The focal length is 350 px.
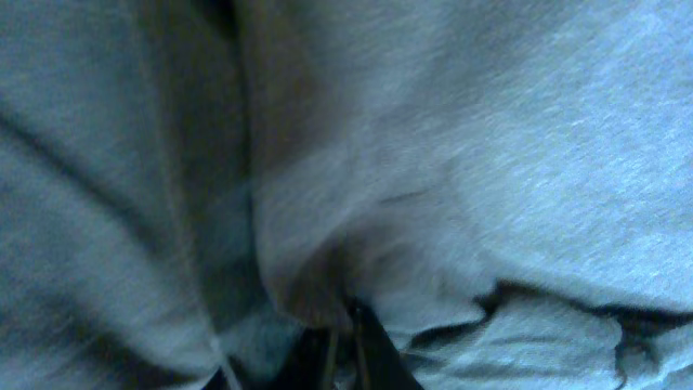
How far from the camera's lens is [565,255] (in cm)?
10.6

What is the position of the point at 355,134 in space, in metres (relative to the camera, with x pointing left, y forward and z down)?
(-0.002, 0.087, -0.015)

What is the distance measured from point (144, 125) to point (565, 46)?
0.102 metres

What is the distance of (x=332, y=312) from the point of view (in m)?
0.101

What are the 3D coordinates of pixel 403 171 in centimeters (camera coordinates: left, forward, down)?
(-1.5, 9.3, -0.6)

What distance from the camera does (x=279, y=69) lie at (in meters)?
0.081

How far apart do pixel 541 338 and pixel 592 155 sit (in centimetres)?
6.3

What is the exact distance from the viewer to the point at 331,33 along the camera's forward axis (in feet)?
0.254

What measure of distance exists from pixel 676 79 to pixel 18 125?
0.158 meters

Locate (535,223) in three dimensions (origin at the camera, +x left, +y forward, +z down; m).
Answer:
(-0.054, 0.101, 0.008)

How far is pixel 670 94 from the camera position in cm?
8.6

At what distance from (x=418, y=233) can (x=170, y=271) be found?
2.89 inches

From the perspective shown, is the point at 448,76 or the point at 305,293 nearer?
the point at 448,76

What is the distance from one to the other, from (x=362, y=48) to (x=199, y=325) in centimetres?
9.6

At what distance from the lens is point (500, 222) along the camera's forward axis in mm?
100

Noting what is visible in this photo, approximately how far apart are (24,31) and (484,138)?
0.352ft

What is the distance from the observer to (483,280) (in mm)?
109

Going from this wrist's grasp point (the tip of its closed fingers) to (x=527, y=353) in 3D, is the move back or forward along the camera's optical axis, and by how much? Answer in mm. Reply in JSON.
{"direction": "forward", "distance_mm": 23}

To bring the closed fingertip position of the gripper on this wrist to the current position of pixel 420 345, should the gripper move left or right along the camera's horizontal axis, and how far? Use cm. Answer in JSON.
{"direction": "right", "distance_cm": 2.5}

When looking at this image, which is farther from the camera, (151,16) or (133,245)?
(133,245)

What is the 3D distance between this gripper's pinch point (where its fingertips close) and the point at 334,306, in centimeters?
1.0

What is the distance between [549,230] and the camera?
10.2cm

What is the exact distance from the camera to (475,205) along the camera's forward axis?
9.8 centimetres

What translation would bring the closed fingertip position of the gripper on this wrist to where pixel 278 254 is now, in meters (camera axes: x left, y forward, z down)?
(0.018, 0.002, -0.018)

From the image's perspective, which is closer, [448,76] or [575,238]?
[448,76]
